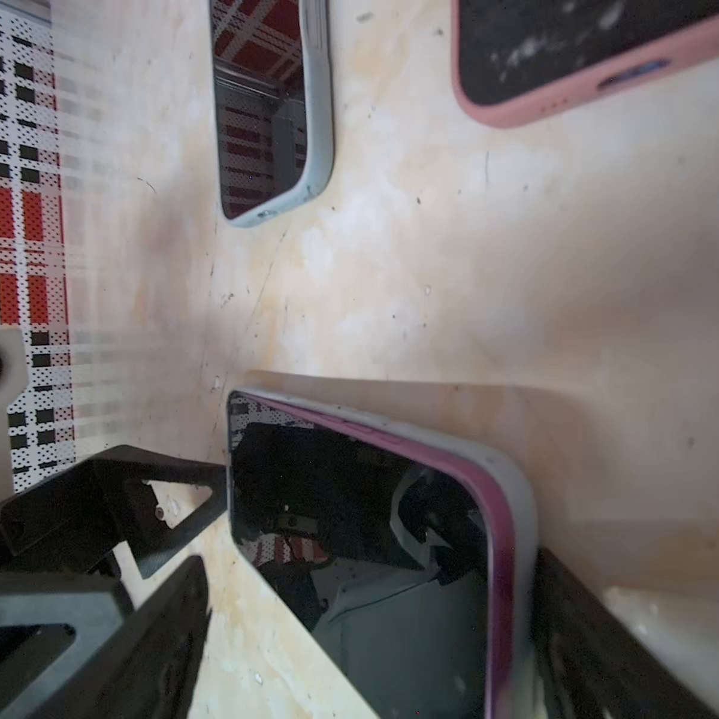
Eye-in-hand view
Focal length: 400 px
How far left or right of the fingertips is the pale grey phone case at (517, 498)? -> 3.6 cm right
Give the vertical distance between the gripper's pointing direction and the pale grey phone case at (517, 498) in the hand-mounted camera view. -> 1.9 cm up
What's the depth to the pale grey phone case at (517, 498)? -> 9.0 cm
